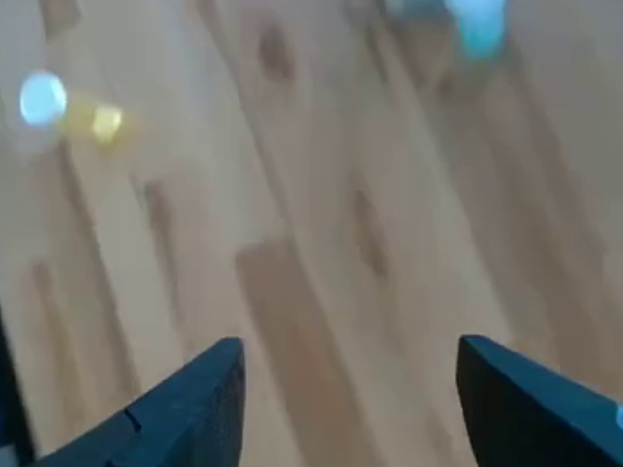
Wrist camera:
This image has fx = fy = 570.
**Calculate the distance from the spot at column 262, row 431 to the spot at column 245, row 182. Report lengths in inches. Reply in plain English.**
That's roughly 5.8 inches.

**If I drew a straight line from the spot at column 264, row 453 to the spot at column 124, row 269, how long would it be? Report lengths in inches. Reply in plain English.**
approx 5.7 inches

**What distance separates the spot at column 245, row 182 from the camera? Report lengths in inches. Reply in plain English.**
About 13.3 inches.

**I'd like the distance from the camera to the spot at column 70, row 183. Report lengths in inches. Reply in plain English.**
I'd say 14.9 inches.

**What's the distance to the spot at column 264, row 453 from the camera position? Report lengths in inches. Reply in plain English.**
It's roughly 12.7 inches from the lens.

